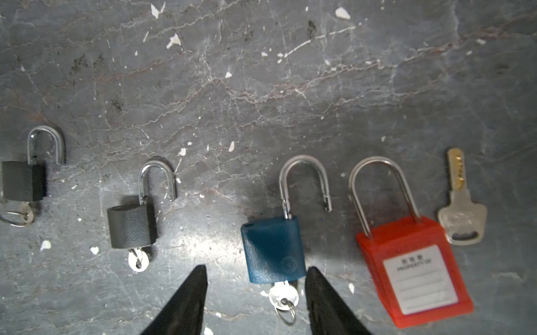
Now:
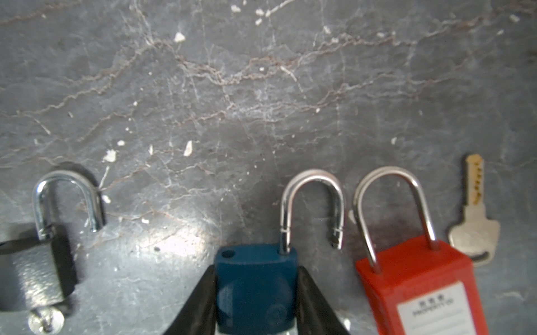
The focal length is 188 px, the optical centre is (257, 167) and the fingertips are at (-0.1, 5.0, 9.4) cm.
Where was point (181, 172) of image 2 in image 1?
[226, 162]
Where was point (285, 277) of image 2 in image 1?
[291, 236]
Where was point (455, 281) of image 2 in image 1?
[431, 244]
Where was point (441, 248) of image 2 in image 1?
[423, 221]
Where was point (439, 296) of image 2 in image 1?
[418, 255]
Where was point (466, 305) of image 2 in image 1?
[443, 265]
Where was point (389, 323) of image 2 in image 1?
[378, 277]
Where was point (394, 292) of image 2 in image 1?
[380, 250]
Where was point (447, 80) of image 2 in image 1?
[426, 91]
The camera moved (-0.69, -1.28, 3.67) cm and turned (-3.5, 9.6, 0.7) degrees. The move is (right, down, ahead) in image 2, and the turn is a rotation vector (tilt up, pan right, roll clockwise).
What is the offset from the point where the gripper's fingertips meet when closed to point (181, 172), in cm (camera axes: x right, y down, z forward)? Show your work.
In image 1: (226, 162)
Lens distortion: small
Corrected for the turn = (226, 162) rotated by (3.5, -9.6, -0.7) degrees = (192, 151)
Shift in y = 151 − 172 = -21 px
Pixels from centre = 151 − 167 = -16 px
Depth = (focal length × move down − pixels from centre × move ahead) ÷ shift = (188 × (-1.28) − (-16) × 3.67) ÷ (-21) = (-240.64 − (-58.72)) ÷ (-21) = -181.92 ÷ (-21) = 8.7 cm
Right of the camera = (x − centre x) × depth ÷ focal length = (181 − 257) × 8.7 ÷ 188 = -3.5 cm
Down from the camera = (y − centre y) × depth ÷ focal length = (172 − 167) × 8.7 ÷ 188 = 0.2 cm
From the fingertips = (right, down, depth) − fingertips = (-3.5, 0.2, 8.7) − (-0.1, 5.0, 9.4) = (-3.4, -4.8, -0.7) cm
Between the fingers? no
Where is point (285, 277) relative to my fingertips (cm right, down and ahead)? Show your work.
In image 1: (291, 236)
Lens distortion: small
Corrected for the turn = (291, 236) rotated by (3.5, -9.6, -0.7) degrees = (260, 222)
Shift in y = 222 − 277 = -55 px
Pixels from centre = 222 − 167 = 55 px
Depth = (focal length × move down − pixels from centre × move ahead) ÷ shift = (188 × (-1.28) − 55 × 3.67) ÷ (-55) = (-240.64 − 201.85) ÷ (-55) = -442.49 ÷ (-55) = 8.0 cm
Right of the camera ≈ 1.2 cm
Down from the camera ≈ 4.4 cm
From the fingertips = (right, down, depth) − fingertips = (1.2, 4.4, 8.0) − (-0.1, 5.0, 9.4) = (1.3, -0.6, -1.4) cm
Between the fingers? maybe
